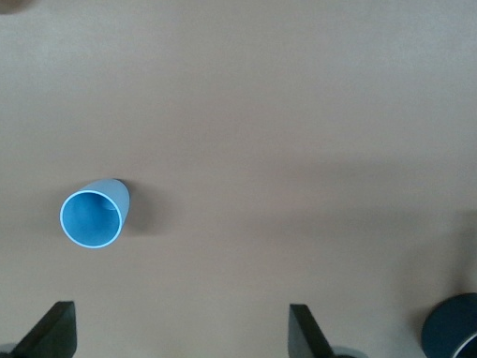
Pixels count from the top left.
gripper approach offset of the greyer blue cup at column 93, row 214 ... 371 mm
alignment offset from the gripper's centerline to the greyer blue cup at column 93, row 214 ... 157 mm left / 33 mm down
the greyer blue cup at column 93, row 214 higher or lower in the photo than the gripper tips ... higher
